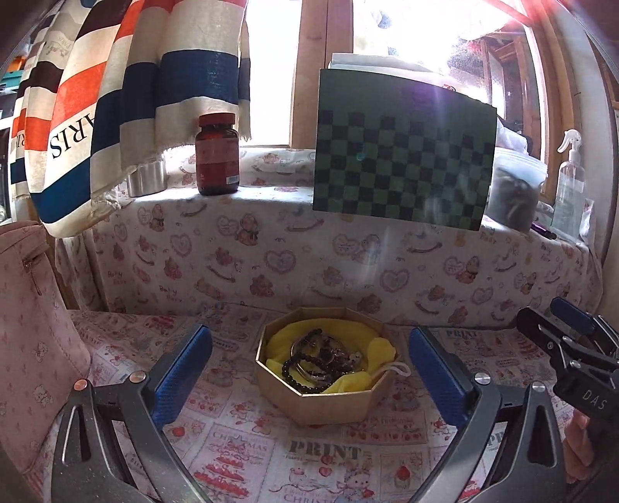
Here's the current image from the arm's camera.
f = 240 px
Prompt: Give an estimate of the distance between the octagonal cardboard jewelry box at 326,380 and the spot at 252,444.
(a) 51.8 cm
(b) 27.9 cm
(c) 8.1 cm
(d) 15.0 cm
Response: (c) 8.1 cm

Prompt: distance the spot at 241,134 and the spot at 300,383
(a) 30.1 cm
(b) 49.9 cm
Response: (a) 30.1 cm

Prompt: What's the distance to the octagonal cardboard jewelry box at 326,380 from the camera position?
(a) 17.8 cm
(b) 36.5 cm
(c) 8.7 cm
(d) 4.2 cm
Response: (a) 17.8 cm

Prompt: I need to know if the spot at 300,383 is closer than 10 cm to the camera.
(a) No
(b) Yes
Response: (a) No

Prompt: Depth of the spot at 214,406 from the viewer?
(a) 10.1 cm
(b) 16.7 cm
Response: (b) 16.7 cm

